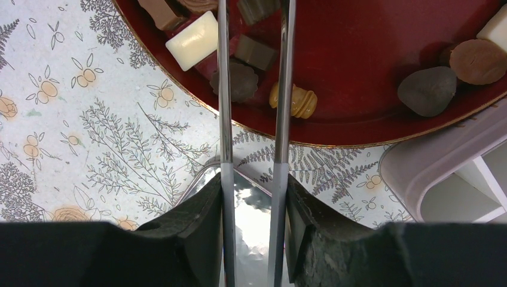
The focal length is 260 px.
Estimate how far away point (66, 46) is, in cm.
18.8
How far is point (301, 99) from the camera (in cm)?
17.2
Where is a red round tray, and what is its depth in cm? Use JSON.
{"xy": [368, 41], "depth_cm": 17.0}
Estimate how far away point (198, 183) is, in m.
0.22
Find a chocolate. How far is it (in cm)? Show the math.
Position in the image: (254, 53)
Edges: (238, 45), (274, 62)
Apparent size = √((274 − 238)² + (62 − 45)²) = 40 px
Physical size ≈ 2.4 cm
Distance from the camera = focal length × physical size ÷ apparent size = 260 × 2.4 ÷ 40 = 15.6 cm
